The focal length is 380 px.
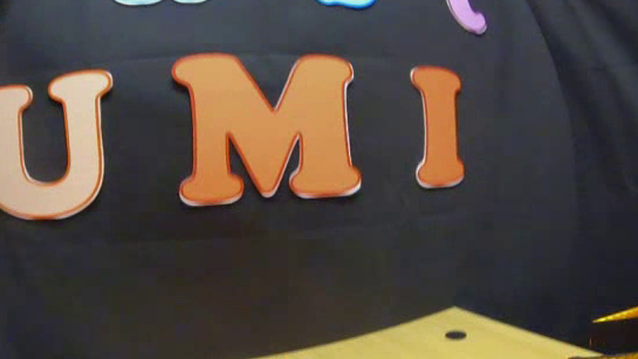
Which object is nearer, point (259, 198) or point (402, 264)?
point (259, 198)

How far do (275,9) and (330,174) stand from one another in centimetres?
40.2

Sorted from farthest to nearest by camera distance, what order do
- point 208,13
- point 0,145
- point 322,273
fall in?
point 322,273
point 208,13
point 0,145

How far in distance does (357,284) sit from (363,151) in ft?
1.099

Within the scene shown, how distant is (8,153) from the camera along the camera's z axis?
0.509 m

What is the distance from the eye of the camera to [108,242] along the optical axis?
1.946 feet

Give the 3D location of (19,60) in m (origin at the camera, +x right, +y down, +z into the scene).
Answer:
(-0.536, -0.284, 0.511)

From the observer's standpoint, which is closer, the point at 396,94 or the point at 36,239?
the point at 36,239

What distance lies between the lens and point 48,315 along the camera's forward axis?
540 mm

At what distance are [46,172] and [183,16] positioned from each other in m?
0.438

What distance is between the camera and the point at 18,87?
20.13 inches

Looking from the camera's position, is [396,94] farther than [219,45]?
Yes

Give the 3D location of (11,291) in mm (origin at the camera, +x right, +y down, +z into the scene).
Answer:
(-572, 249, 505)

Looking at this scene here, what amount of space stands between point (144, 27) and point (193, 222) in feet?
1.456

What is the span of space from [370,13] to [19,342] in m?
1.142

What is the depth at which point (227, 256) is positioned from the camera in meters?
0.696

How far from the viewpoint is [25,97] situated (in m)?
0.519

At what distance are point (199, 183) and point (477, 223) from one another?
0.784 meters

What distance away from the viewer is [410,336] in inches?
34.23

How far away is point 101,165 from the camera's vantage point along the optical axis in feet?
1.934

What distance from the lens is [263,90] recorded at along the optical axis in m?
0.707

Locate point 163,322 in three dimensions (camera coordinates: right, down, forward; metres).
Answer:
(-0.292, 0.325, 0.644)

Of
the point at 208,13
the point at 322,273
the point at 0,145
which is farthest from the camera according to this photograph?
the point at 322,273
